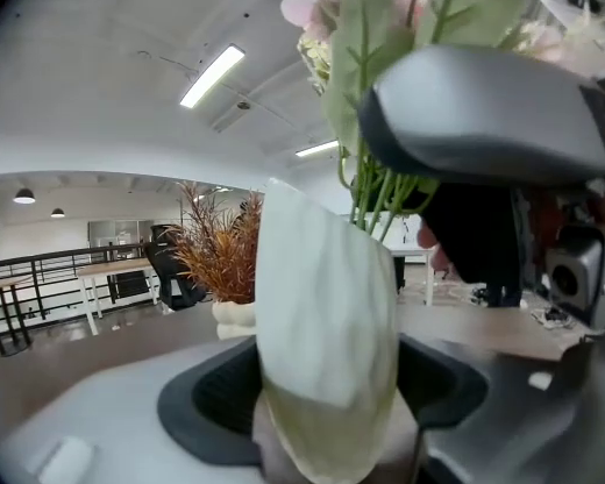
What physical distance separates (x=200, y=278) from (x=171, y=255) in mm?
1496

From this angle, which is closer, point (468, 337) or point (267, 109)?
point (468, 337)

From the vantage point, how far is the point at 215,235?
0.252 meters

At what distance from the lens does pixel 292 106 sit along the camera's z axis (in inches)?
113.83

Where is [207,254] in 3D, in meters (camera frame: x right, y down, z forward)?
(-0.142, 0.017, 0.249)

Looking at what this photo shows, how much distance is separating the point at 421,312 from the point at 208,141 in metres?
4.305

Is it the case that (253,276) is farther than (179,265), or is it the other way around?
(179,265)

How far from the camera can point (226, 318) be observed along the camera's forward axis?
268mm

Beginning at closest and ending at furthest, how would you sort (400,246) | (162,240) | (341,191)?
(162,240) < (400,246) < (341,191)

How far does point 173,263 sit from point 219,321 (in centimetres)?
151.4

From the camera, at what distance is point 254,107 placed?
2.873 metres

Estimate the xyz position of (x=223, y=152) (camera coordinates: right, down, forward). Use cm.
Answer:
(-175.7, -195.2, 353.5)

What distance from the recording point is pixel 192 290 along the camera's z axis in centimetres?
152.3

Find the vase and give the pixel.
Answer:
(328, 335)

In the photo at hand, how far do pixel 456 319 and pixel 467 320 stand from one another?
0.021m

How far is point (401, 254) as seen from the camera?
150.3 cm

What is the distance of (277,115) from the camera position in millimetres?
2619

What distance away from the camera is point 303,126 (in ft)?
11.507
